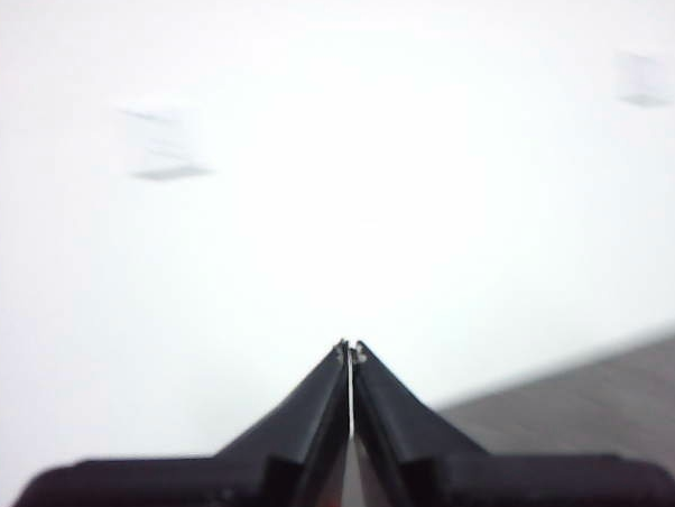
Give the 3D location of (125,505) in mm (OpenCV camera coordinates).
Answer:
(-21, 25, 51)

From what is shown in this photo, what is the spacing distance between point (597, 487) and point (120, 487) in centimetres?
4.8

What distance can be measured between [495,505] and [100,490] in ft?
0.130

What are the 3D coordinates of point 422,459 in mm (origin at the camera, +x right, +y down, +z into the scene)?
(12, 28, 70)

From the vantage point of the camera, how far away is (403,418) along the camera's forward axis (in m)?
0.089

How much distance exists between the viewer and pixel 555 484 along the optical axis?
5.2cm

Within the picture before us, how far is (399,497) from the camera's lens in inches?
2.87

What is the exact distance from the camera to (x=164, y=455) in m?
0.686

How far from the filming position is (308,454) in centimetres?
8.0

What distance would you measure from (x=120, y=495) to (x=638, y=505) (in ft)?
0.167

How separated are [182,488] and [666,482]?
50 millimetres

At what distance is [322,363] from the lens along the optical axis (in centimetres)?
11.6

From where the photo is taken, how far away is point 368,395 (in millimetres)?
103

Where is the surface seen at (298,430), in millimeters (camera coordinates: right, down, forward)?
(-7, 30, 86)

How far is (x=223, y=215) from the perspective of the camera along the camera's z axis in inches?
29.12

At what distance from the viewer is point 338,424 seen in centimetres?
10.6
